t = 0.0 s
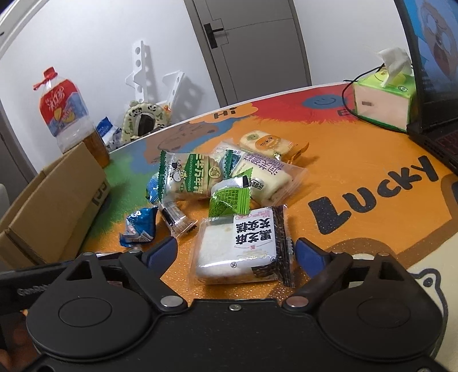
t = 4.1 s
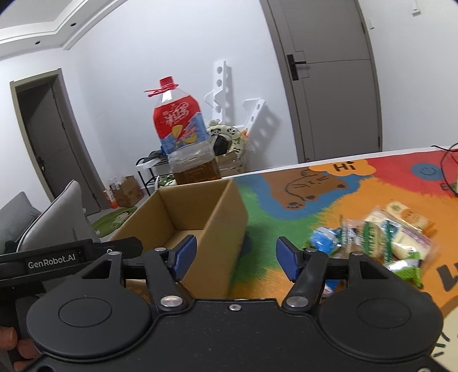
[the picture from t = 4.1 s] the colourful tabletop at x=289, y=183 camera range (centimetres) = 47
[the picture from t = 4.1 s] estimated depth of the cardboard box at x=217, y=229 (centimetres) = 24
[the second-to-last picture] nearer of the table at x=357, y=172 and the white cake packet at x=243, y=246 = white cake packet
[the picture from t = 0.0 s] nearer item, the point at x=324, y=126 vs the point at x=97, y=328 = point at x=97, y=328
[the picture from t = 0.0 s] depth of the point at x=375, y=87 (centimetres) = 23
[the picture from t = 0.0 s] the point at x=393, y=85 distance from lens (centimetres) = 21
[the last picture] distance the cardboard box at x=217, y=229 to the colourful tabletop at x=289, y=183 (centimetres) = 27
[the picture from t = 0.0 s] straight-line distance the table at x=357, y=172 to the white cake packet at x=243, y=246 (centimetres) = 15
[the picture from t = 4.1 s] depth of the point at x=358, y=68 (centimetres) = 138
